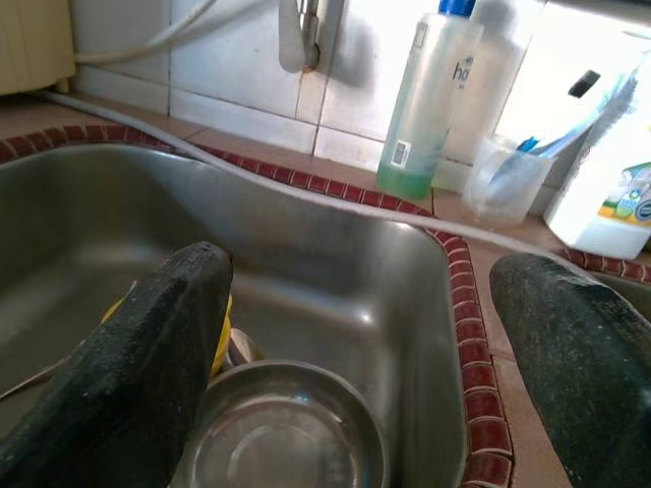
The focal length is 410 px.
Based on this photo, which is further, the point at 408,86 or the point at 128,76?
the point at 128,76

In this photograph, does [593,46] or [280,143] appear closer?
[593,46]

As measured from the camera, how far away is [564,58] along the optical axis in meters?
0.40

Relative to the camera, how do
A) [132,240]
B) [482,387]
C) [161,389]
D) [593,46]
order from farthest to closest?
[132,240] > [593,46] > [482,387] > [161,389]

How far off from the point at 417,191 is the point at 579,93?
164 mm

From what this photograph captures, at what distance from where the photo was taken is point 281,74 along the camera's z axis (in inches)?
18.28

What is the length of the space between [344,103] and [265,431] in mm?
346

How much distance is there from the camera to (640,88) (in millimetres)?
348

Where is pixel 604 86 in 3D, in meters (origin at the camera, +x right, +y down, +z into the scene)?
(0.224, -0.119, 0.323)

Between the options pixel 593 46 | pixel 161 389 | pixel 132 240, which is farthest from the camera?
pixel 132 240

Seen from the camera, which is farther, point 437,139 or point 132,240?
point 132,240

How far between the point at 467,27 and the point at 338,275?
268 mm

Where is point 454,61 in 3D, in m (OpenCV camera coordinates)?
(0.118, -0.159, 0.368)

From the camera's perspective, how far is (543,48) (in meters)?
0.40

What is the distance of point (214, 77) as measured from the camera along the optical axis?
1.576 feet

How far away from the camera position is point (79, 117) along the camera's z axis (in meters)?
0.44

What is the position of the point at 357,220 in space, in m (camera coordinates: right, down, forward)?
(0.034, -0.017, 0.410)

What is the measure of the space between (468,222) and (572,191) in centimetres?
10.7

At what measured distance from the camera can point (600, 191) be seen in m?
0.38

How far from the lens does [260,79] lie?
47.1 centimetres

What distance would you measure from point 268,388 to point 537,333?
0.31m

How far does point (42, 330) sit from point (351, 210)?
0.32m

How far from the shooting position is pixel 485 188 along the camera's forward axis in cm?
40.1
